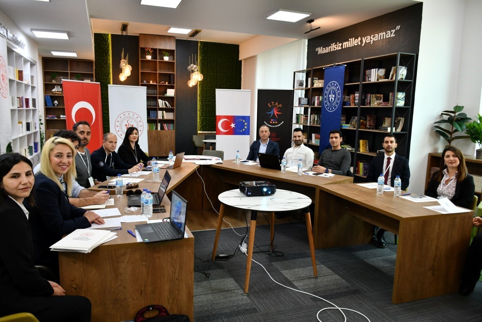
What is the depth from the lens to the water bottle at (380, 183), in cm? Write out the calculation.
Edges: (381, 174), (379, 194)
Real size parallel to the image plane: about 20.8 cm
Size in pixels = sqrt((381 - 379)^2 + (194 - 174)^2) = 20 px
Focal length: about 360 px
Depth = focal length * real size / size in pixels = 360 * 20.8 / 20 = 374.4 cm
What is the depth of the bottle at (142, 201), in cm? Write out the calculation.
Edges: (144, 188), (141, 214)
Real size parallel to the image plane: about 20.0 cm
Size in pixels = sqrt((144 - 141)^2 + (214 - 188)^2) = 26 px
Depth = focal length * real size / size in pixels = 360 * 20.0 / 26 = 276.9 cm
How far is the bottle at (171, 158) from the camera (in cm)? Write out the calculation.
Edges: (170, 150), (170, 165)
Real size parallel to the image plane: about 21.6 cm
Size in pixels = 165 - 150 = 15 px
Depth = focal length * real size / size in pixels = 360 * 21.6 / 15 = 518.4 cm
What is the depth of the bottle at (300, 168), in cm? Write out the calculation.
Edges: (300, 158), (300, 175)
Real size parallel to the image plane: about 21.5 cm
Size in pixels = 175 - 158 = 17 px
Depth = focal length * real size / size in pixels = 360 * 21.5 / 17 = 455.3 cm
